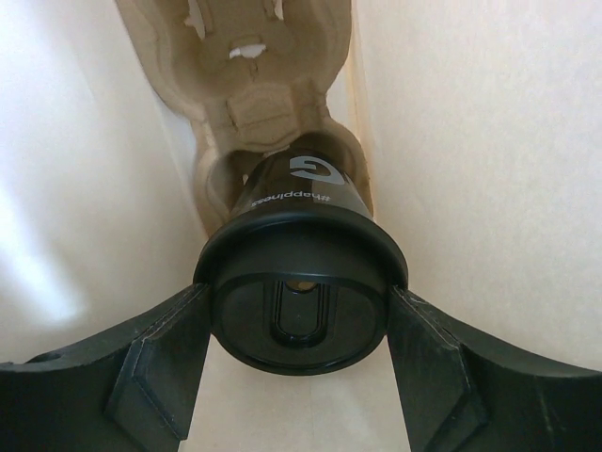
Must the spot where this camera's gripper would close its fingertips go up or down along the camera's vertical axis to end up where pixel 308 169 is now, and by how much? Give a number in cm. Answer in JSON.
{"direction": "up", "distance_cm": 4.5}

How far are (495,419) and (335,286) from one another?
0.073 metres

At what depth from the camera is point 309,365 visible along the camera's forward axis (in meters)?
0.154

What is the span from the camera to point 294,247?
0.129 metres

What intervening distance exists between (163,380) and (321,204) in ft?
0.259

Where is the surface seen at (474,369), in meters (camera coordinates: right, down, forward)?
(0.034, 0.028, 0.070)

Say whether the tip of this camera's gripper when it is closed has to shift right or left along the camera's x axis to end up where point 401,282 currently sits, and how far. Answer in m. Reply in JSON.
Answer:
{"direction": "right", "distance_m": 0.041}

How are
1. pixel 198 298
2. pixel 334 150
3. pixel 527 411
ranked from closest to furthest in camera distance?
pixel 527 411
pixel 198 298
pixel 334 150

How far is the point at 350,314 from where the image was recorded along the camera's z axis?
13.7 centimetres

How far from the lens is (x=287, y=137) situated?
21.1 cm

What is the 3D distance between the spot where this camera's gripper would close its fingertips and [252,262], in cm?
2.5

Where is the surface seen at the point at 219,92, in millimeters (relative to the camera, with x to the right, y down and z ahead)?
(-42, -69, 194)

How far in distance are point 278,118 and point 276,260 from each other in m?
0.107

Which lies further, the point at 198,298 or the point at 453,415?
the point at 198,298

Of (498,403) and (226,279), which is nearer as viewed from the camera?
(498,403)

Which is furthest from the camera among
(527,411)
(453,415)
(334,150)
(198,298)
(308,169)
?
(334,150)

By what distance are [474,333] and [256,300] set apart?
0.077 metres

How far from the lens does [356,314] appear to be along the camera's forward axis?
0.448ft

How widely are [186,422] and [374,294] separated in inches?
2.86

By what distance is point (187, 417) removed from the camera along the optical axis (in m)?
0.113

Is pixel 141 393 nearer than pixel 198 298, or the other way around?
pixel 141 393

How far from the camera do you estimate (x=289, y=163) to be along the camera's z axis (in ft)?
0.596

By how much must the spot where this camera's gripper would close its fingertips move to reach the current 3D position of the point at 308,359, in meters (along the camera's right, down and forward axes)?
(0.007, 0.036, 0.001)

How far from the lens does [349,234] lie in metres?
0.136

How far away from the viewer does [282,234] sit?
0.133 m

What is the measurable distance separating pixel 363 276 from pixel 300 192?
43 millimetres

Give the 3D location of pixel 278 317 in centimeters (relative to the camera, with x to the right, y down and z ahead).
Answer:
(-0.8, 3.7, 14.6)
